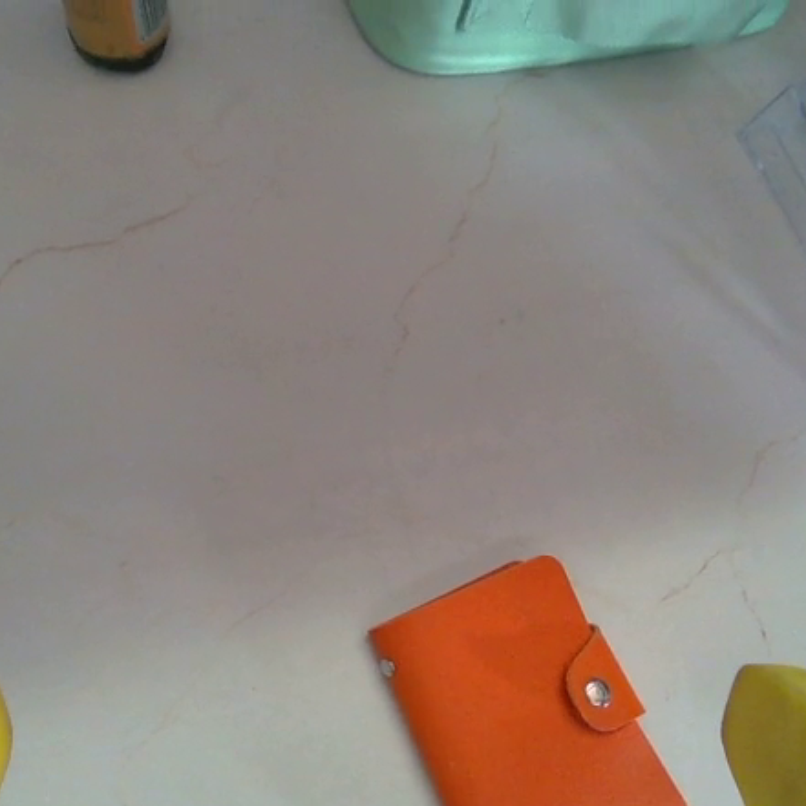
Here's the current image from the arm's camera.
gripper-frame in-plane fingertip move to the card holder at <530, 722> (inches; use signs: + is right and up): (2.3, -4.9)
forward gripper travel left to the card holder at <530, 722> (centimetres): 11.2
